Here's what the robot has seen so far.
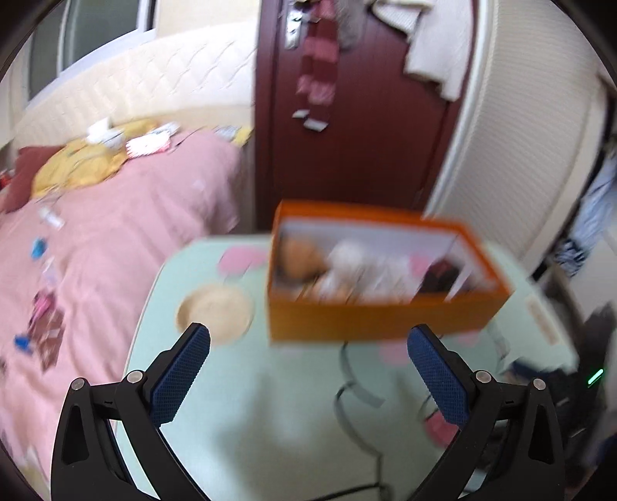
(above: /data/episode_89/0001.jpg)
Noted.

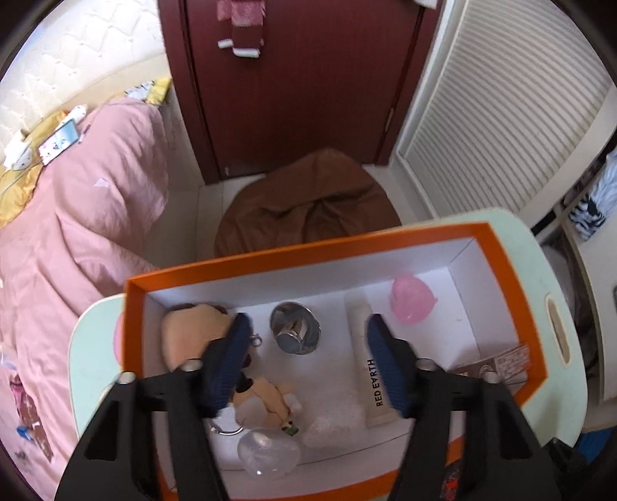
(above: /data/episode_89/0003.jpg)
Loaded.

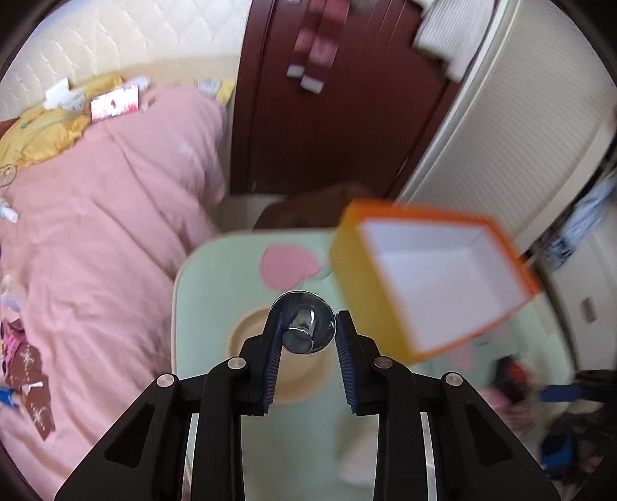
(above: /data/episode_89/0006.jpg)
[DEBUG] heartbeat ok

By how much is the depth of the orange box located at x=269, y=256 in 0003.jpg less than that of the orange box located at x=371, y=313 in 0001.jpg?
2.0in
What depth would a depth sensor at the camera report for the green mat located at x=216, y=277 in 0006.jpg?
7.6in
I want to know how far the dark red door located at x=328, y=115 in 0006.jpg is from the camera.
29.5in
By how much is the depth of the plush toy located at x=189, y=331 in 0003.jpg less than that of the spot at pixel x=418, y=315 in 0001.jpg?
2.0in
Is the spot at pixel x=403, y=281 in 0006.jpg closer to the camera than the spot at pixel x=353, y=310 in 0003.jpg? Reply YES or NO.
NO
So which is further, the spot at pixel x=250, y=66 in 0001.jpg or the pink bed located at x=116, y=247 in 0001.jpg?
the spot at pixel x=250, y=66 in 0001.jpg
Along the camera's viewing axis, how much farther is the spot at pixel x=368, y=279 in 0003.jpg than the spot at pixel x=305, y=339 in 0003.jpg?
1.7in
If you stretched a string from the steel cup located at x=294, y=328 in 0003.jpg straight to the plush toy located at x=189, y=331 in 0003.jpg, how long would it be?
2.5in
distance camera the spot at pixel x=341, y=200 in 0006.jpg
30.4in
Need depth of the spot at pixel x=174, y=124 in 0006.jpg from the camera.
14.9in
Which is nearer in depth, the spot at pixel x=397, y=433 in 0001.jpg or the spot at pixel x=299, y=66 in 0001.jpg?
the spot at pixel x=397, y=433 in 0001.jpg
